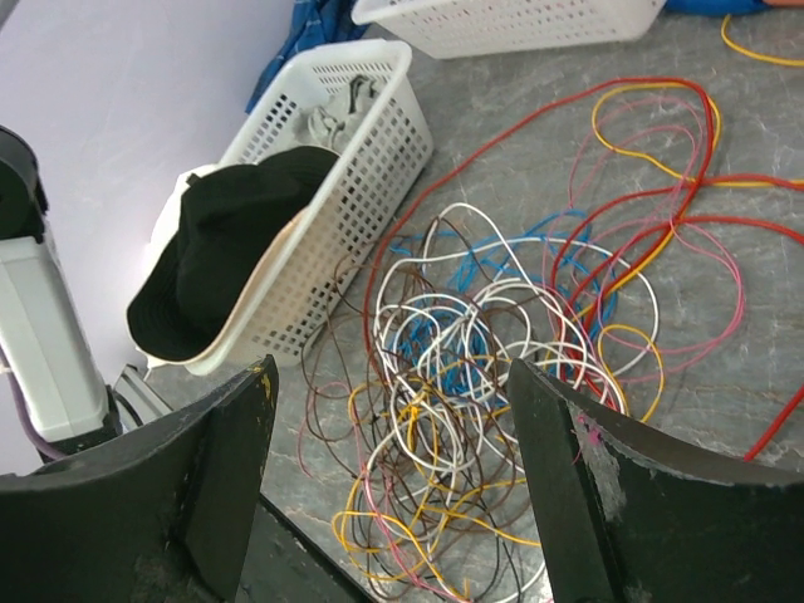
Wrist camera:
Relative to the jaws, the side-to-side position of the white basket at (445,28) is 0.050 m right.
The axial distance from the jaws to the white basket at (445,28) is 0.431 m.
